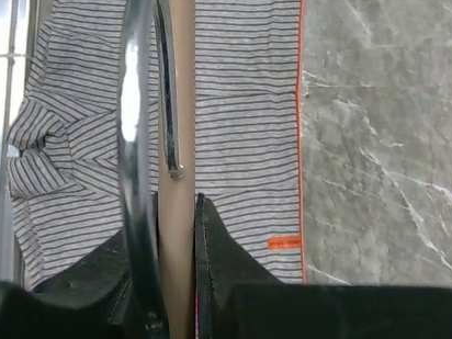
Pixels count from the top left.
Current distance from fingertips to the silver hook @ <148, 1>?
8.5 cm.

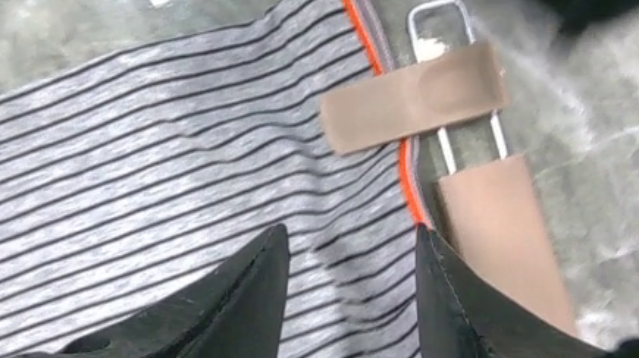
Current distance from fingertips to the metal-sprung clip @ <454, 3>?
8.8 cm.

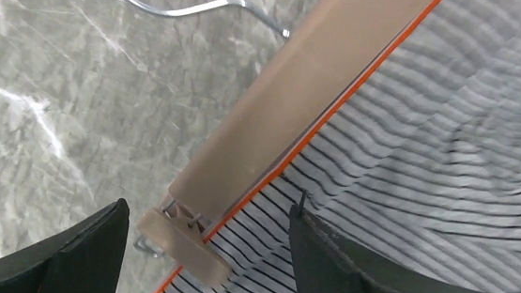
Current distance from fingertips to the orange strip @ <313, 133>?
5.9 cm.

